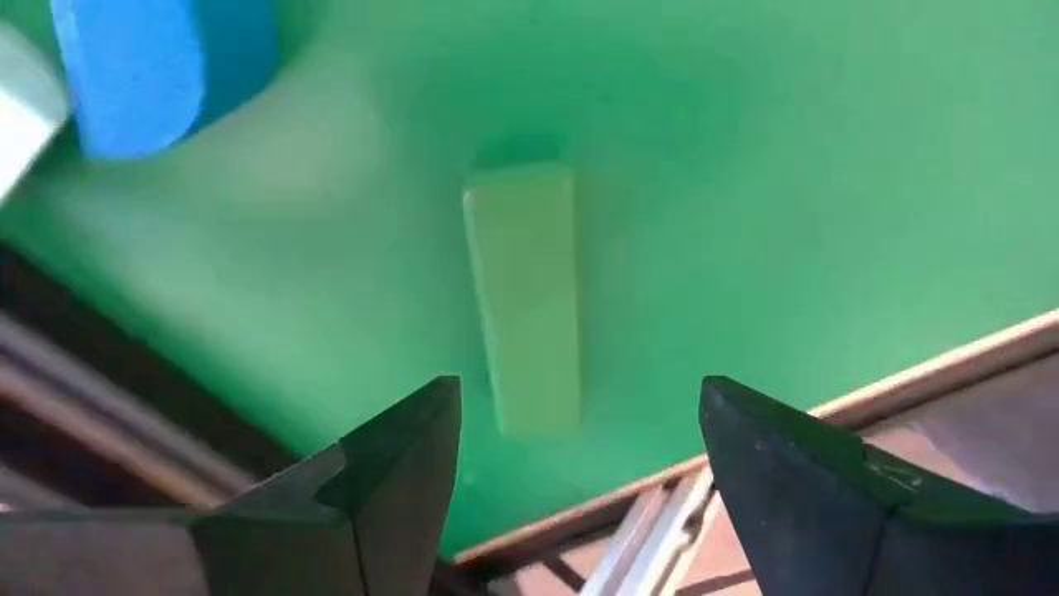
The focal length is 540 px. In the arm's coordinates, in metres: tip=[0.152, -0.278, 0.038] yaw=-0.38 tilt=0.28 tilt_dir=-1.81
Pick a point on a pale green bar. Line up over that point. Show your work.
Pale green bar: pixel (525, 297)
Going straight down, the gripper lands at: (567, 292)
Gap right in the picture ≈ -0.011 m
Gap up in the picture ≈ -0.001 m
Picture right, in the arm's axes = (cos(yaw), sin(yaw)) = (cos(-0.38), sin(-0.38)) = (0.929, -0.371)
Picture up, in the arm's axes = (-sin(yaw), cos(yaw)) = (0.371, 0.929)
Move = gap right × picture right + gap up × picture up = -0.011 × (0.929, -0.371) + (-0.001) × (0.371, 0.929) = (-0.011, 0.003) m
Goal = tip + move = (0.152, -0.278) + (-0.011, 0.003) = (0.141, -0.275) m
Length of the move = √((-0.011)² + 0.003²) = 0.011 m
Lined up before moving (within 0.02 m)? 0.011 < 0.02, so yes
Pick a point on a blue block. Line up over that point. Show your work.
Blue block: pixel (143, 70)
Going straight down, the gripper lands at: (567, 292)
Gap right in the picture ≈ -0.072 m
Gap up in the picture ≈ 0.061 m
Picture right, in the arm's axes = (cos(yaw), sin(yaw)) = (cos(-0.38), sin(-0.38)) = (0.929, -0.371)
Picture up, in the arm's axes = (-sin(yaw), cos(yaw)) = (0.371, 0.929)
Move = gap right × picture right + gap up × picture up = -0.072 × (0.929, -0.371) + 0.061 × (0.371, 0.929) = (-0.044, 0.083) m
Goal = tip + move = (0.152, -0.278) + (-0.044, 0.083) = (0.108, -0.195) m
Length of the move = √((-0.044)² + 0.083²) = 0.094 m
Lined up before moving (within 0.02 m)? 0.094 ≥ 0.02, so no
